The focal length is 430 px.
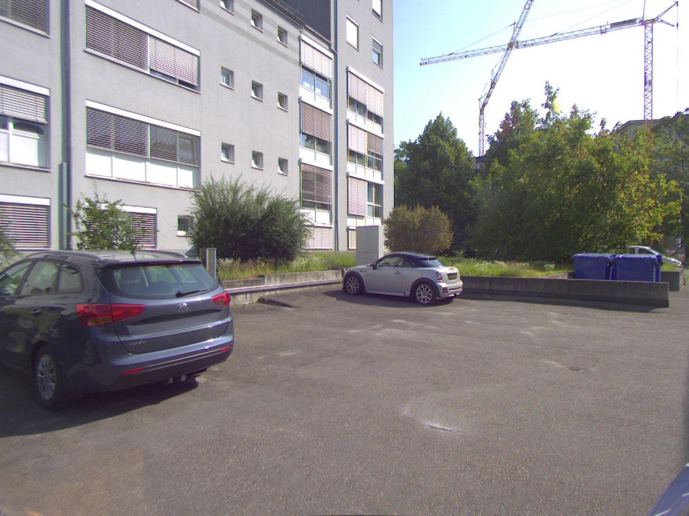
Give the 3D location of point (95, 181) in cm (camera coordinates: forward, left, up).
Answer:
(1370, 784, 233)

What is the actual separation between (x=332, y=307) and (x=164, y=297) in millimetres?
6739

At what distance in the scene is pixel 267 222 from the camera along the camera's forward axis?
42.8 ft

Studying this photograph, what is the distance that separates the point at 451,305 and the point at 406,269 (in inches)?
62.5

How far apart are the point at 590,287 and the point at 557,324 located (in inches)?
146

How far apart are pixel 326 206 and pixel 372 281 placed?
1260 centimetres

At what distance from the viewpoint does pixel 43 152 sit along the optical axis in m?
12.6

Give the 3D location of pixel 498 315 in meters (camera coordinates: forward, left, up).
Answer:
(9.40, -3.42, -1.24)

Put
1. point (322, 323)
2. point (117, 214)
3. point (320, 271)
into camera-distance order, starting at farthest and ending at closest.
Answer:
point (320, 271), point (117, 214), point (322, 323)

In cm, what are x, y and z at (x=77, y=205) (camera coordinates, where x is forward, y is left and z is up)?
(1326, 813, 153)

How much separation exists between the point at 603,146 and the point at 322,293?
14277 millimetres

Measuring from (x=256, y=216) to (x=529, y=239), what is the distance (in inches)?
527

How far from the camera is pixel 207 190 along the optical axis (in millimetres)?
12838

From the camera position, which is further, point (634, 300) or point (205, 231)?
point (205, 231)

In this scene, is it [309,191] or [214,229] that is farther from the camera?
[309,191]

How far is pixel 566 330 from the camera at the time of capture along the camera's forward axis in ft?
25.3

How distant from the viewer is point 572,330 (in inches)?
302

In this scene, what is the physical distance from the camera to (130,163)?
1477 cm

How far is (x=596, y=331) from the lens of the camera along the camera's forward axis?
7570 mm

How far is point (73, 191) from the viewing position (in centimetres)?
1318

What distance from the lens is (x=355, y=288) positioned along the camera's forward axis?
13.0 m

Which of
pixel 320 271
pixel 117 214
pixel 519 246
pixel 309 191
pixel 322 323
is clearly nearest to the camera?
pixel 322 323

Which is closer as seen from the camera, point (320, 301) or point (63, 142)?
point (320, 301)
